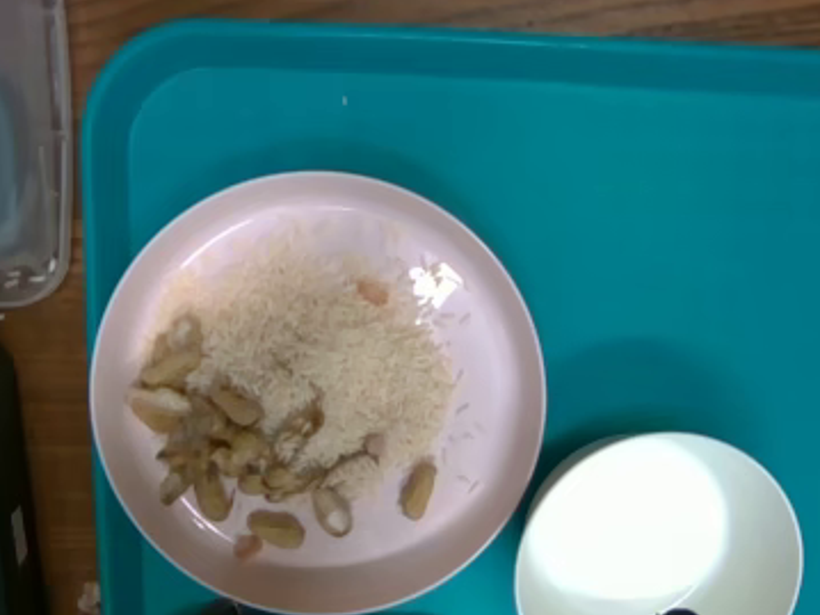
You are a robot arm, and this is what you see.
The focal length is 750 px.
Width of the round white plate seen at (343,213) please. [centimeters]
18.6
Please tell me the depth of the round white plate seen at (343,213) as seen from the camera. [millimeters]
308
